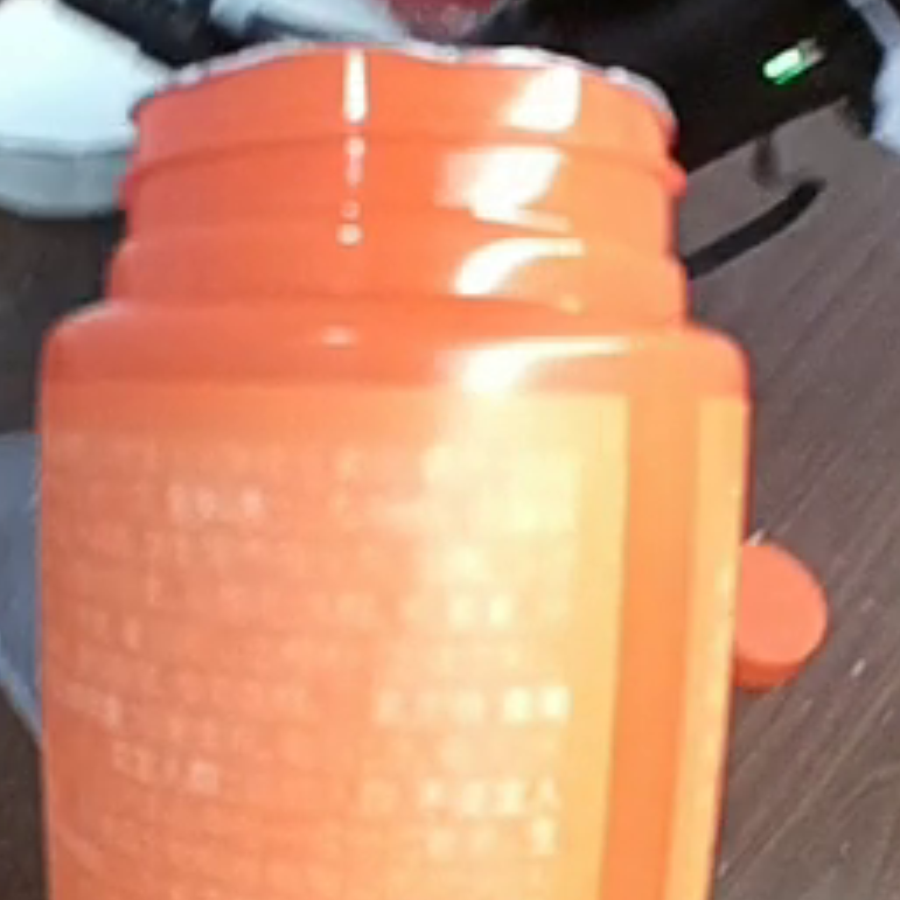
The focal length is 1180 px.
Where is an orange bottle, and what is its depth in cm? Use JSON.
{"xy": [397, 432], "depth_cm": 6.3}
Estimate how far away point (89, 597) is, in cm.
7.2
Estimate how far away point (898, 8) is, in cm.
19.9
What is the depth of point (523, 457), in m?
0.064
